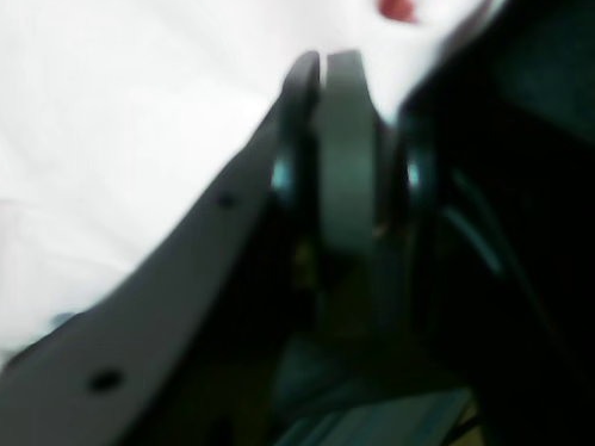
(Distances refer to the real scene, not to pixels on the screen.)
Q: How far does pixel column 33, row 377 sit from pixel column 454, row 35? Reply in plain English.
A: Roughly 0.064 m in a straight line.
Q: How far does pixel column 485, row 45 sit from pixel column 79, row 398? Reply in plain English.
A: Roughly 0.069 m in a straight line.
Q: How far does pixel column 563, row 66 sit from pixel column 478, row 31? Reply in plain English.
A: Roughly 0.015 m in a straight line.
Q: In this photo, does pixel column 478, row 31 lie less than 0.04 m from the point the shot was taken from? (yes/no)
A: No
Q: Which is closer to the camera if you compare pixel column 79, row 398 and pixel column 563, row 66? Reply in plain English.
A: It's pixel column 79, row 398.
